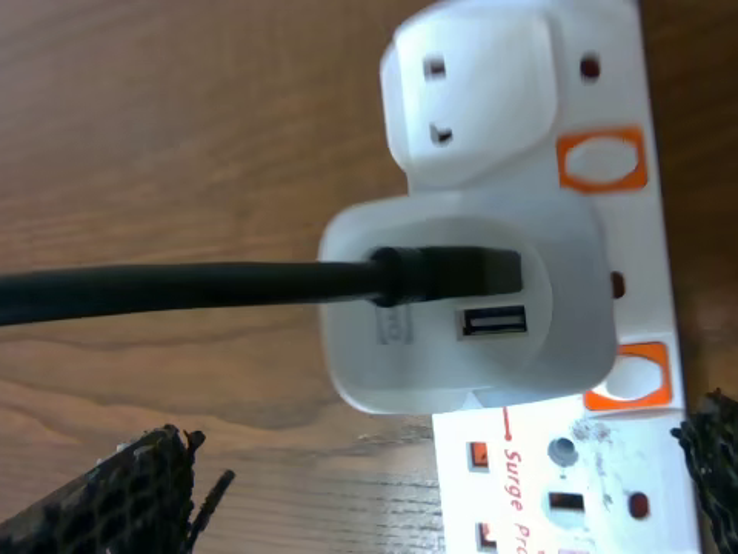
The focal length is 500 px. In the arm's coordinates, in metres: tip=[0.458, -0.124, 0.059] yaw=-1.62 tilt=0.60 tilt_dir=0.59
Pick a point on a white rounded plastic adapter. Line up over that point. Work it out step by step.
White rounded plastic adapter: pixel (411, 368)
Where the gripper would land: (483, 408)
Error right in the image ≈ -0.007 m
Error up in the image ≈ 0.015 m
Image right, in the arm's axes = (cos(yaw), sin(yaw)) = (cos(-1.62), sin(-1.62)) = (-0.049, -0.999)
Image up, in the arm's axes = (-sin(yaw), cos(yaw)) = (0.999, -0.049)
Move = error right × image right + error up × image up = -0.007 × (-0.049, -0.999) + 0.015 × (0.999, -0.049) = (0.015, 0.006) m
Target = tip + move = (0.458, -0.124) + (0.015, 0.006) = (0.473, -0.118) m
Distance to move = √(0.015² + 0.006²) = 0.016 m
Lined up before moving (within 0.02 m)? 0.016 < 0.02, so yes
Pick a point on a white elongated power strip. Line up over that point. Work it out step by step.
White elongated power strip: pixel (565, 476)
Where the gripper would land: (483, 408)
Error right in the image ≈ 0.022 m
Error up in the image ≈ -0.016 m
Image right, in the arm's axes = (cos(yaw), sin(yaw)) = (cos(-1.62), sin(-1.62)) = (-0.049, -0.999)
Image up, in the arm's axes = (-sin(yaw), cos(yaw)) = (0.999, -0.049)
Move = error right × image right + error up × image up = 0.022 × (-0.049, -0.999) + (-0.016) × (0.999, -0.049) = (-0.017, -0.021) m
Target = tip + move = (0.458, -0.124) + (-0.017, -0.021) = (0.441, -0.145) m
Distance to move = √((-0.017)² + (-0.021)²) = 0.027 m
Lined up before moving (within 0.02 m)? 0.027 ≥ 0.02, so no
